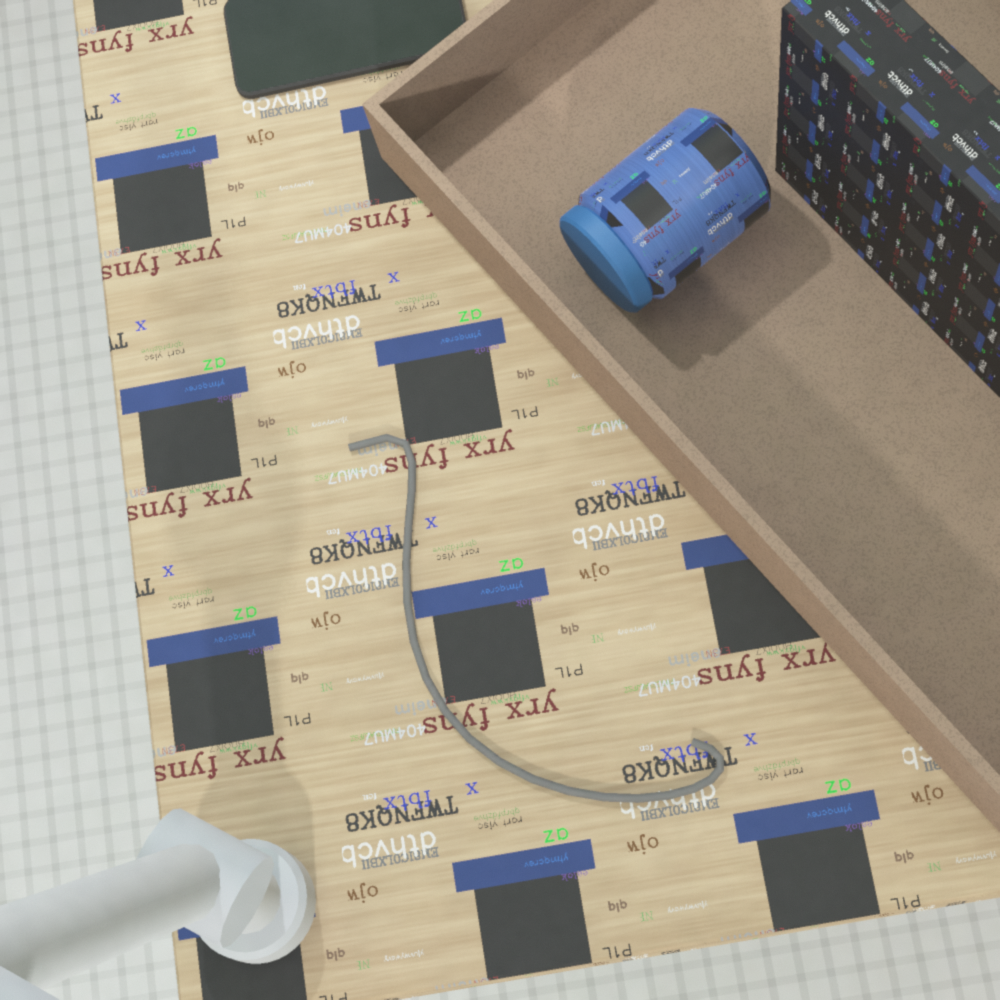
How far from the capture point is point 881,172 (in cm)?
117.1

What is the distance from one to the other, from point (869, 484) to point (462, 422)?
256 mm

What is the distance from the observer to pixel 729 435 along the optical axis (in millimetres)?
1274

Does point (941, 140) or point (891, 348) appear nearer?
point (941, 140)

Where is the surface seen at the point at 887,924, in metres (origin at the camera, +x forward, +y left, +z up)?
(2.090, -0.394, -0.431)

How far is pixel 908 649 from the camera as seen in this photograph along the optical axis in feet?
4.012

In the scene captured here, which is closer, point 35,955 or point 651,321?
point 35,955

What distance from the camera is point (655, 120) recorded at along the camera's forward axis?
134.1 centimetres

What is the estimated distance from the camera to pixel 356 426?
130.6 cm

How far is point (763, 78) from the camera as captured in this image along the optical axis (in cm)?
134.2

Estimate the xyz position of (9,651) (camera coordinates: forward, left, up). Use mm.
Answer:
(2278, 543, -168)

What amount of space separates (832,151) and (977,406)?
184 millimetres

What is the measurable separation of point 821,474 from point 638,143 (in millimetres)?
254

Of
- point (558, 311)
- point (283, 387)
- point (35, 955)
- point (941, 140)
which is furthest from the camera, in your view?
point (283, 387)

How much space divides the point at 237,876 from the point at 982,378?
21.51 inches

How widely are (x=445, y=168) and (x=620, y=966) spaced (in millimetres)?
1041

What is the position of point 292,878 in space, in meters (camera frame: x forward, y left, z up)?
(1.191, 0.120, -0.219)

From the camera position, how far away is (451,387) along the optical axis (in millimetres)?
1306

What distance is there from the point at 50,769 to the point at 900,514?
1.260 meters

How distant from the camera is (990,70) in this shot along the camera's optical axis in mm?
1326

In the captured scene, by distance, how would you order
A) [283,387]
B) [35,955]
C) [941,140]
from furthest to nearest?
[283,387] > [941,140] > [35,955]

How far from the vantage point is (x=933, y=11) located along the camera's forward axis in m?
1.342

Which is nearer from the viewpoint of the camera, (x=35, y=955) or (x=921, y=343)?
(x=35, y=955)
